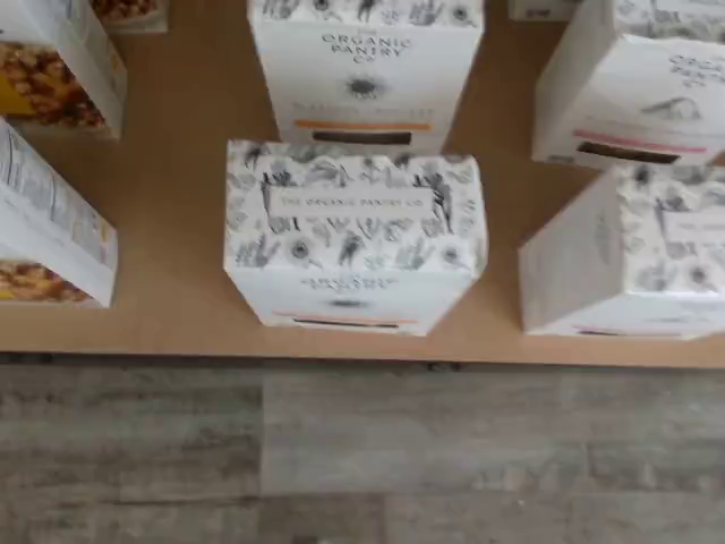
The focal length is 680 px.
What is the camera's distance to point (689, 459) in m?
0.559

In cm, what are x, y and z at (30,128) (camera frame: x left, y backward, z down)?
(24.7, -49.6, -11.2)

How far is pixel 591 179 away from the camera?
0.531 metres

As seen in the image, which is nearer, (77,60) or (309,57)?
(309,57)

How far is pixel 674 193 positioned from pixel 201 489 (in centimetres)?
40.1

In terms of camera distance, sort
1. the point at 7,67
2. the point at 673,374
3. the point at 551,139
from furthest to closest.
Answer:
the point at 673,374 → the point at 551,139 → the point at 7,67

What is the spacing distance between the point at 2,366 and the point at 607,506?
495 millimetres

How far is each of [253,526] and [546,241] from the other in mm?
309

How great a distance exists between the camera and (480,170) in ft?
1.738

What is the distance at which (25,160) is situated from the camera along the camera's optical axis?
34.4 cm

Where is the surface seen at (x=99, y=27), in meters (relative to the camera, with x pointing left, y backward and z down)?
(0.183, -0.460, -0.171)

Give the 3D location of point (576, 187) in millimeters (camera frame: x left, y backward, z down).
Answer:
(-158, -529, -75)

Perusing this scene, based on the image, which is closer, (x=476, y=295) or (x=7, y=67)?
(x=7, y=67)

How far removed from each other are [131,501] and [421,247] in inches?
13.78

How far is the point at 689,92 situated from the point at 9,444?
21.37 inches

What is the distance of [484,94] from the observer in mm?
545

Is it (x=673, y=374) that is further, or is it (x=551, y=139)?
(x=673, y=374)

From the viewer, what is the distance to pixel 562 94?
46.2 cm

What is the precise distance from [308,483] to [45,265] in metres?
0.266

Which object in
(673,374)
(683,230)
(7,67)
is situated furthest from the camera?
(673,374)

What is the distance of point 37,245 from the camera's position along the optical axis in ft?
1.193

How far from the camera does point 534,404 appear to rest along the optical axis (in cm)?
56.4

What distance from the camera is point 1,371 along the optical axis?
1.799ft
